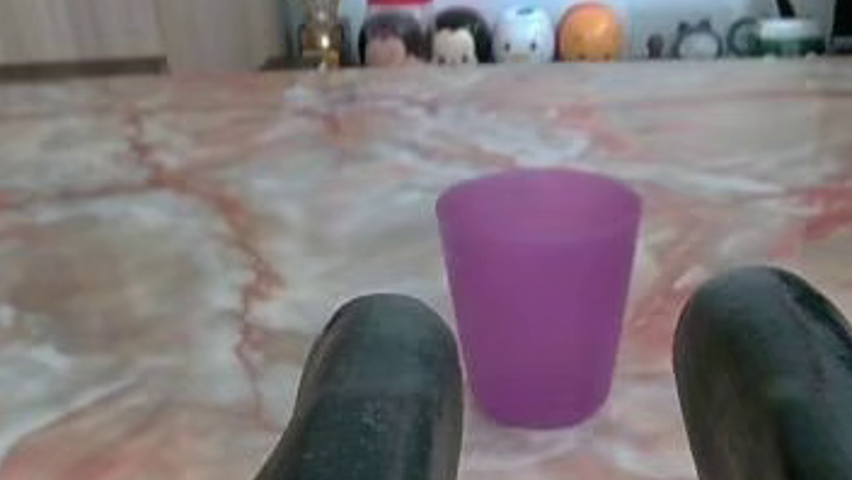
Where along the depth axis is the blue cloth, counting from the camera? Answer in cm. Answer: No blue cloth in this image.
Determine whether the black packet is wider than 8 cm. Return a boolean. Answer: Not in view.
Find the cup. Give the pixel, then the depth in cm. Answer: (x=540, y=296), 33.4 cm
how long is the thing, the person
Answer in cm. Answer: Person not visible.
